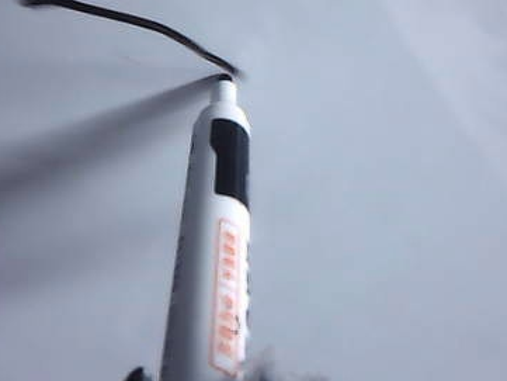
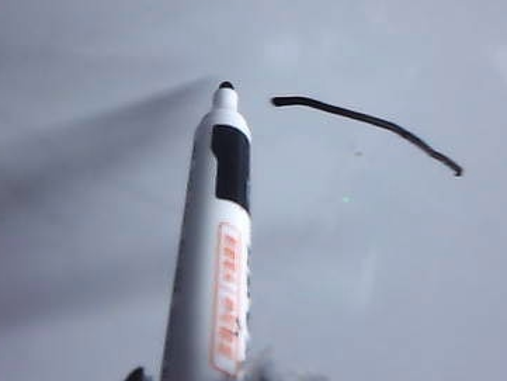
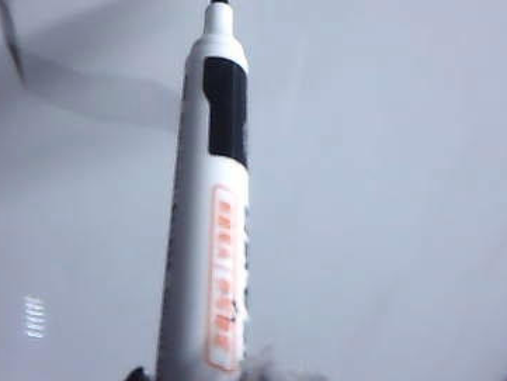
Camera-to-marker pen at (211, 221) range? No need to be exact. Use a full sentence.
Judging by eye, the marker pen at (211, 221) is 107 mm from the camera.
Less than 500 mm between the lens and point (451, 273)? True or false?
true
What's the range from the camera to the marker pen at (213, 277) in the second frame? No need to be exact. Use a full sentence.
Seen from the camera, the marker pen at (213, 277) in the second frame lies at a depth of 104 mm.
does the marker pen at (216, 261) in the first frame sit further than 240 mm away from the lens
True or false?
false
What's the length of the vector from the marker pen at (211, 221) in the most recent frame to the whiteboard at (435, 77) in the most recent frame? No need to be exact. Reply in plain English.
Straight-line distance, the marker pen at (211, 221) in the most recent frame to the whiteboard at (435, 77) in the most recent frame: 129 mm.
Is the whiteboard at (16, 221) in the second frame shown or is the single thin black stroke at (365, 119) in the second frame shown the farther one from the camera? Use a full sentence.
Depth comparison of the whiteboard at (16, 221) in the second frame shown and the single thin black stroke at (365, 119) in the second frame shown: the farther is the whiteboard.
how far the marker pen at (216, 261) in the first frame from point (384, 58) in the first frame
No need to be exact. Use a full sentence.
The Euclidean distance from the marker pen at (216, 261) in the first frame to point (384, 58) in the first frame measures 99 mm.
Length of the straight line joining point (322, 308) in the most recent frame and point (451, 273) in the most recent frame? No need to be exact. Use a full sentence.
distance from point (322, 308) in the most recent frame to point (451, 273) in the most recent frame is roughly 61 mm
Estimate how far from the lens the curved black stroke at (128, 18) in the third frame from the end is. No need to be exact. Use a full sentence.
From where the picture was taken, the curved black stroke at (128, 18) in the third frame from the end is about 176 mm away.
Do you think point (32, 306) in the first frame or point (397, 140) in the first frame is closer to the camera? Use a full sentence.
Of point (32, 306) in the first frame and point (397, 140) in the first frame, the one in front from the camera's view is point (397, 140) in the first frame.
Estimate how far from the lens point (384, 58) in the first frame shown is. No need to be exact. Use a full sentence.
The image puts point (384, 58) in the first frame shown at a depth of 179 mm.
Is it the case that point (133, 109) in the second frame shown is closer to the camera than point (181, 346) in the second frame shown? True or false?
false
